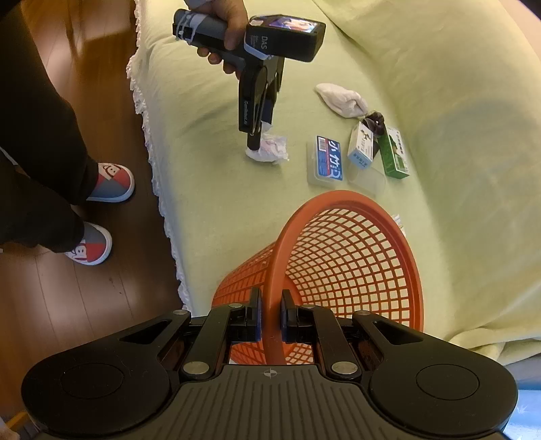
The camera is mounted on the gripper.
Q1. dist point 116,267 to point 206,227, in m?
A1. approx 0.485 m

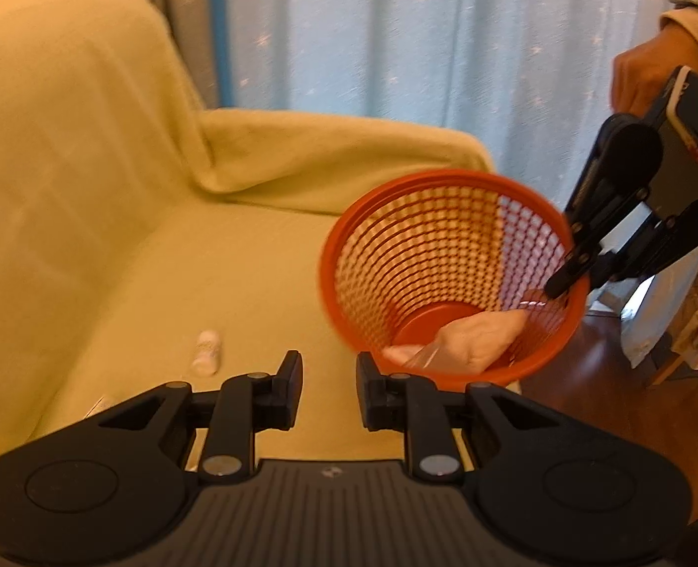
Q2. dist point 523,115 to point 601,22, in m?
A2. approx 0.293 m

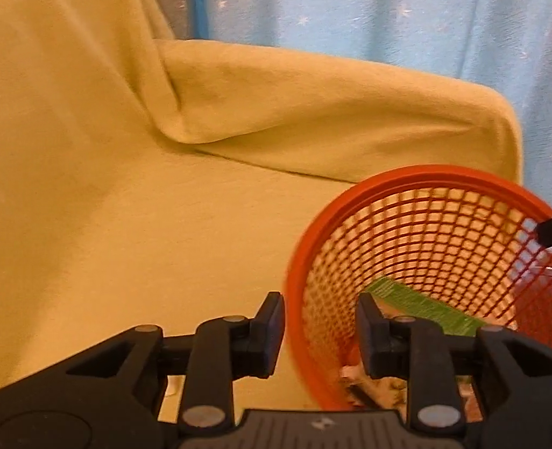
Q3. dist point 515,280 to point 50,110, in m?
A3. approx 0.489 m

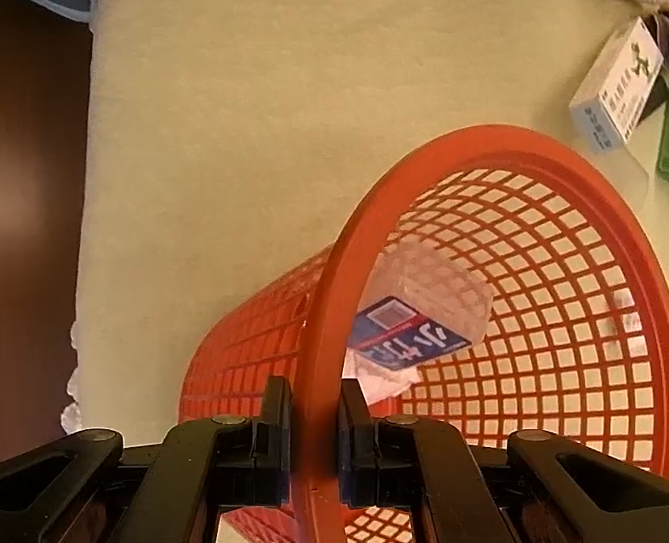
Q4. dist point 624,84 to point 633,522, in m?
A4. approx 0.345 m

